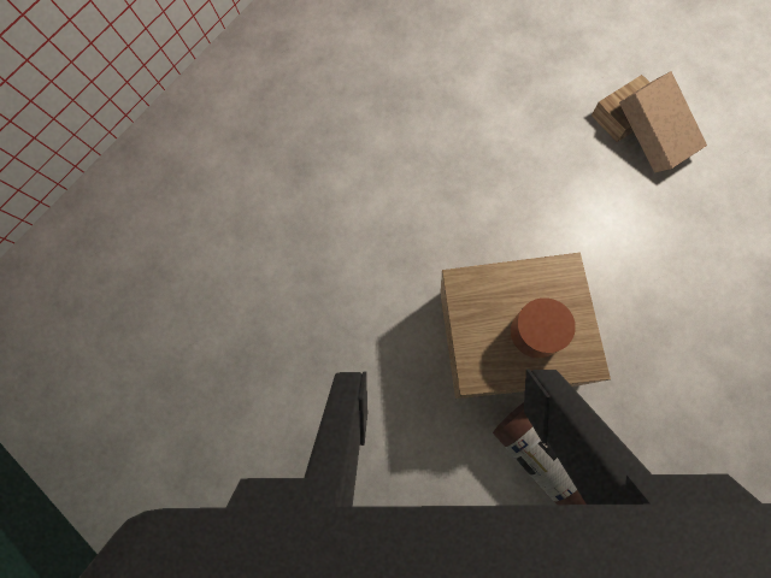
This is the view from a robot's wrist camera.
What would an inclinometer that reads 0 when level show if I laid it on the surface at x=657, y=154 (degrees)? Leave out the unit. 89
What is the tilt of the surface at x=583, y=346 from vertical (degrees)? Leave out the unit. 90
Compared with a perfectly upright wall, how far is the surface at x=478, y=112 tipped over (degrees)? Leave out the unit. 90
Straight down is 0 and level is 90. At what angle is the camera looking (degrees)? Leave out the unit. 17
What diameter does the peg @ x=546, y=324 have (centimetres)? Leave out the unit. 4.3
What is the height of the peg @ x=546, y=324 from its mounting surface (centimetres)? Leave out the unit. 3.4
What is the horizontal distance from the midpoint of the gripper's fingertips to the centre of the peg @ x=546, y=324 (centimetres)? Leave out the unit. 10.3
